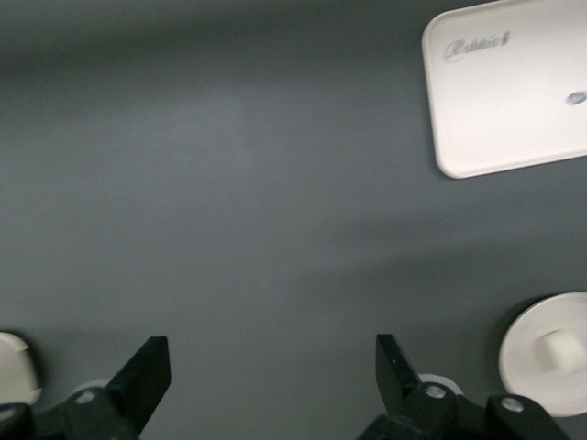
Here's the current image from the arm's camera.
(1) Report the depth value at pixel (289, 204). Measure in inches.
Solution: 20.6
(2) Is it pixel (166, 352) or pixel (47, 214) that's closer to the camera?
Solution: pixel (166, 352)
(3) Checking: how far is pixel (47, 214) from pixel (166, 352)? Measure in inches.
Solution: 20.0
(4) Determine whether pixel (216, 94) is located at a distance greater than 10 inches from the camera.
Solution: yes
